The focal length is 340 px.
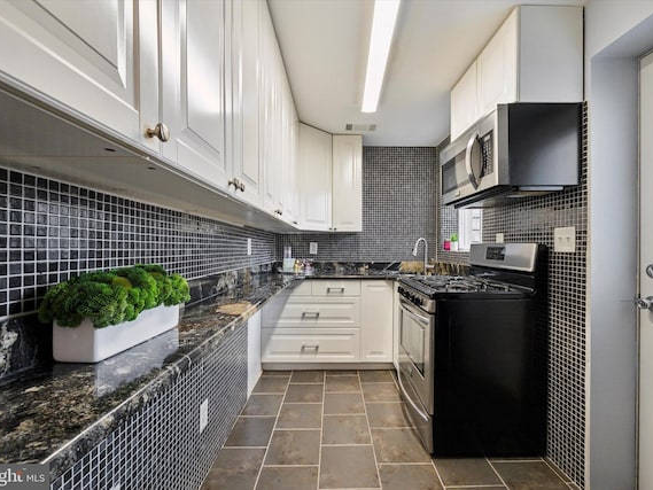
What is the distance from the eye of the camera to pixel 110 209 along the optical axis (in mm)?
1060

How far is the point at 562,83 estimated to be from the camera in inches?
66.2

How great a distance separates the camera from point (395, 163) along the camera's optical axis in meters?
3.92

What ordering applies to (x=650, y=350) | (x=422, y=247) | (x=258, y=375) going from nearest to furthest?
(x=650, y=350), (x=258, y=375), (x=422, y=247)

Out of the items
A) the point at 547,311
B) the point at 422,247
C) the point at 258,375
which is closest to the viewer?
the point at 547,311

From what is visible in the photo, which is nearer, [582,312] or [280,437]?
[582,312]

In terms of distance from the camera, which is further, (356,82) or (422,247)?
(422,247)

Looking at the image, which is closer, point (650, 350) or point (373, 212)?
point (650, 350)

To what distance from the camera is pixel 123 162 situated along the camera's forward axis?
2.41 feet

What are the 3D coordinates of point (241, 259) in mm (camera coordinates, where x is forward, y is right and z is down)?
(2506, -610, 108)

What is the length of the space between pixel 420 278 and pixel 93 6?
2.64 metres

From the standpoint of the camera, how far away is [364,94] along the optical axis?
2.51 metres

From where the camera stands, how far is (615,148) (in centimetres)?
155

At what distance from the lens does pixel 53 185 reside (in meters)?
0.84

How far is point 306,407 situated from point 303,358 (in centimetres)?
75

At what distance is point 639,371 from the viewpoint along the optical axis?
1.53 meters

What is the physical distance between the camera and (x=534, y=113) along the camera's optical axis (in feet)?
5.61

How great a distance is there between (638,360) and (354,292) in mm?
2065

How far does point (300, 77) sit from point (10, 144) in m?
2.18

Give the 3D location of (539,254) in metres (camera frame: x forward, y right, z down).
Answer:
(1.87, 1.19, 0.05)

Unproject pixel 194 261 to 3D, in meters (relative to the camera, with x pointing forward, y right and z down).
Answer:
(1.66, -0.63, 0.08)

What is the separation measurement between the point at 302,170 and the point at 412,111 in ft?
3.81

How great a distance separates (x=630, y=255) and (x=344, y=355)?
229 centimetres
